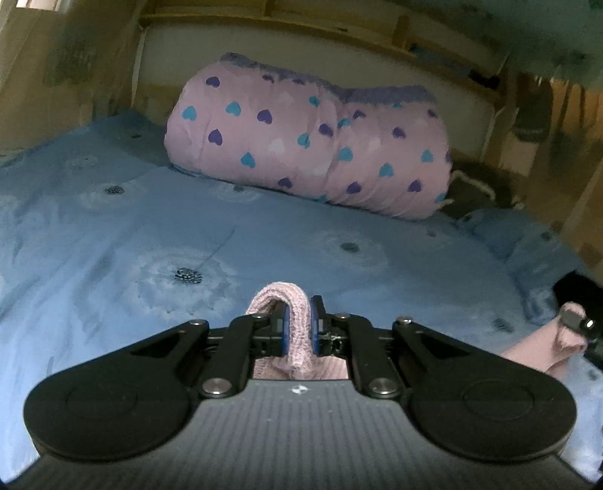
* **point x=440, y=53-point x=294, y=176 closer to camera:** point x=294, y=176
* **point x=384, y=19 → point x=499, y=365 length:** 55.5 inches
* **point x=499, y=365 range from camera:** 2.2 inches
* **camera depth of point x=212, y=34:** 40.6 inches
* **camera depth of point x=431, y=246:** 29.2 inches
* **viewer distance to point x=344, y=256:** 23.2 inches
